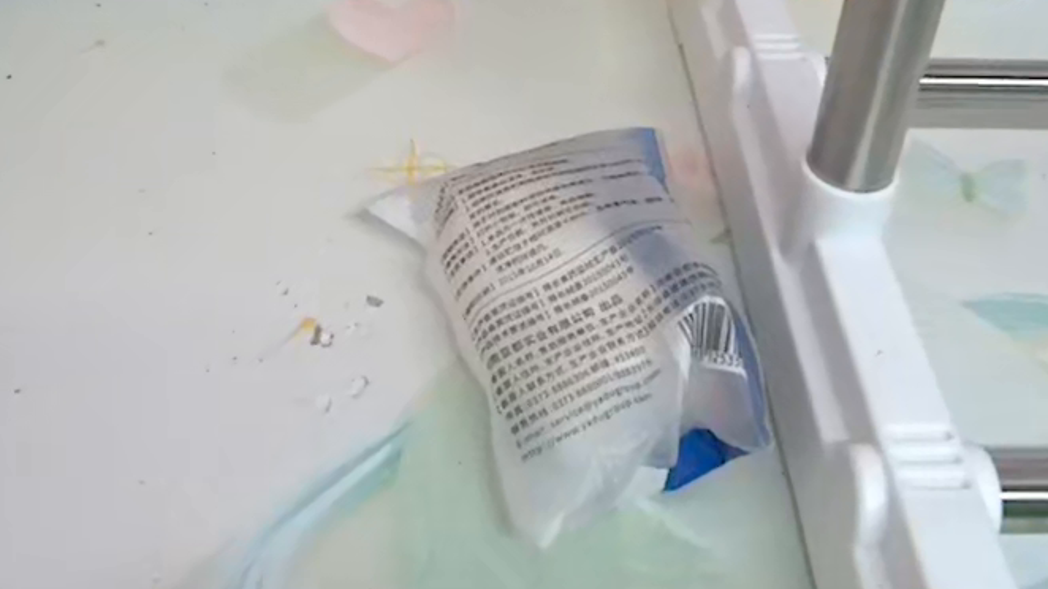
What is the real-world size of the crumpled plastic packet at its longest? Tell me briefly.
The estimate for the length of the crumpled plastic packet is 10.3 centimetres.
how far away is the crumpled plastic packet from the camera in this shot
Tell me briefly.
From where the picture was taken, the crumpled plastic packet is about 27.5 centimetres away.
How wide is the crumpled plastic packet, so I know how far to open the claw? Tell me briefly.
The width across the crumpled plastic packet works out to 7.1 centimetres.
